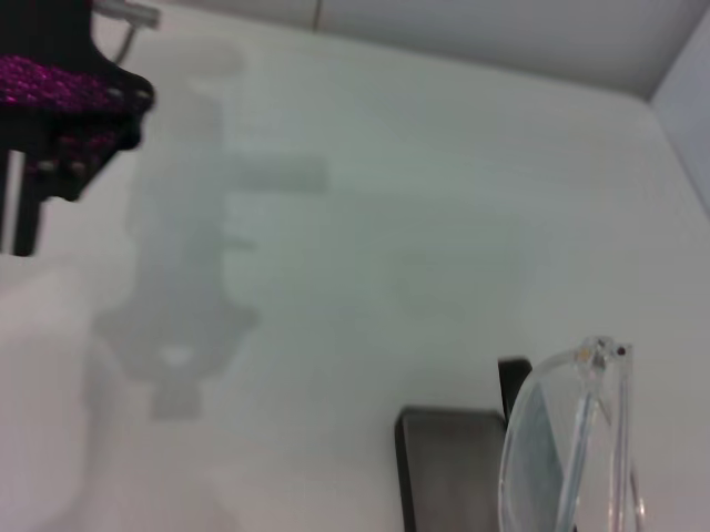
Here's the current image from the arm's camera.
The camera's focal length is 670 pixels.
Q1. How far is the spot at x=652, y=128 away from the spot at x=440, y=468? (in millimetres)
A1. 488

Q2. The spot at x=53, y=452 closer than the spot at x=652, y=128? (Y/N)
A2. Y.

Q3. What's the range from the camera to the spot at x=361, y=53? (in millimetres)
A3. 687

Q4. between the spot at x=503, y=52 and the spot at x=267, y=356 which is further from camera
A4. spot at x=503, y=52

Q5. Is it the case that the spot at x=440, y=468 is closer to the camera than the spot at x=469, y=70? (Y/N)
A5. Y.

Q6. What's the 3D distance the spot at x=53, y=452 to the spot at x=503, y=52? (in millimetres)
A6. 582

